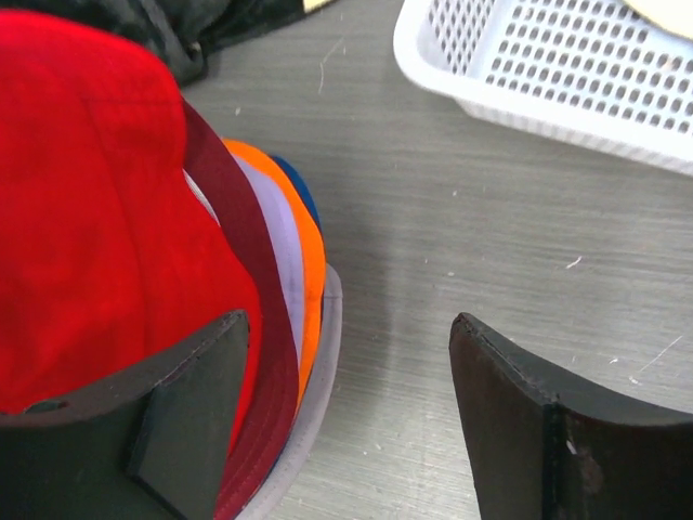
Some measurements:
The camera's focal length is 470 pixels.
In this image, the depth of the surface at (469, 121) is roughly 15 inches.
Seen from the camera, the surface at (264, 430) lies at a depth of 8 inches.
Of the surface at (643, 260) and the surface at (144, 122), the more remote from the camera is the surface at (643, 260).
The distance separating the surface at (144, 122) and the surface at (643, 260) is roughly 13 inches.
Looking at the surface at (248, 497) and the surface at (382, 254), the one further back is the surface at (382, 254).
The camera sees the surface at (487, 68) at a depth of 15 inches.
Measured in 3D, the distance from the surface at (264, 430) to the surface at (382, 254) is 8 inches.
